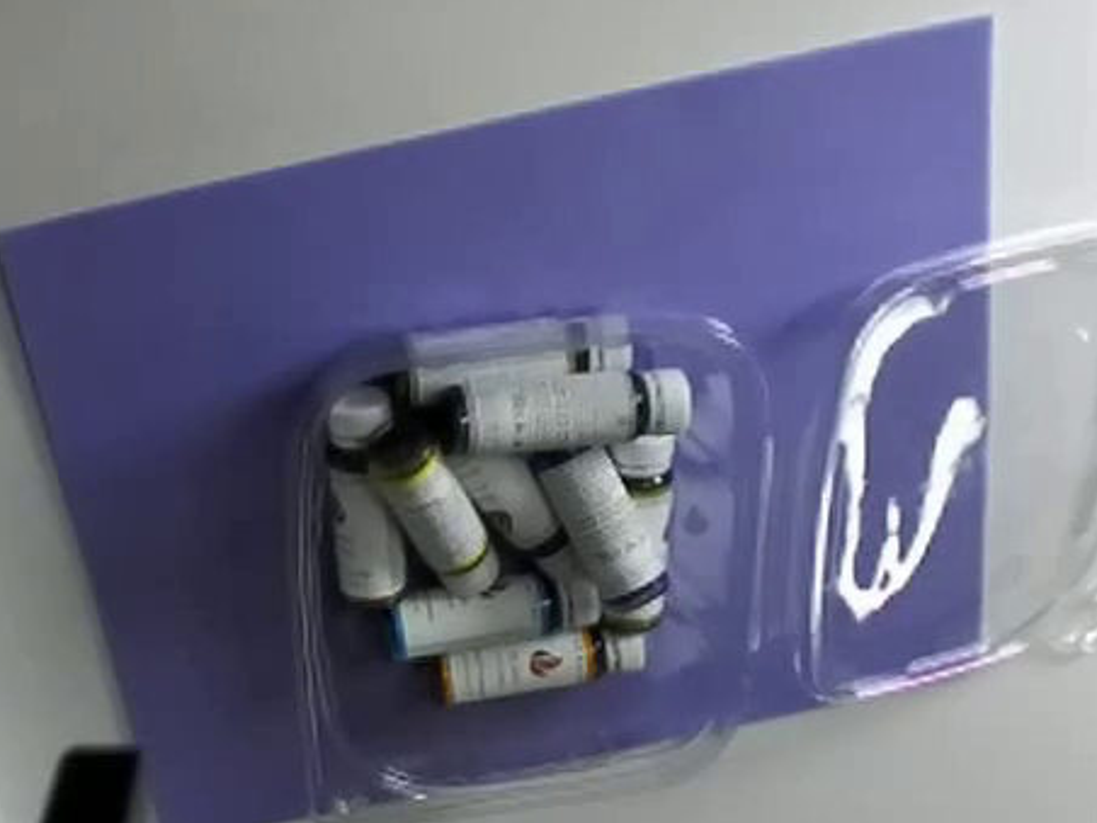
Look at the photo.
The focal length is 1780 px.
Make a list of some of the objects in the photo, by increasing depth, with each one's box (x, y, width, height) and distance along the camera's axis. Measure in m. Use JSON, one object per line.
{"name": "small white vial", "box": [437, 369, 255, 85], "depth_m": 0.580}
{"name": "small white vial", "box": [369, 427, 131, 170], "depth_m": 0.597}
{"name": "small white vial", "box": [536, 447, 131, 179], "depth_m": 0.610}
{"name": "small white vial", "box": [449, 456, 112, 98], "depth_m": 0.614}
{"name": "small white vial", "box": [325, 386, 83, 221], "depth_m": 0.623}
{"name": "small white vial", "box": [391, 573, 211, 87], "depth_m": 0.640}
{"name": "small white vial", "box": [439, 634, 207, 70], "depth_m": 0.655}
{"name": "clear plastic container", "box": [291, 313, 486, 510], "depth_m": 0.696}

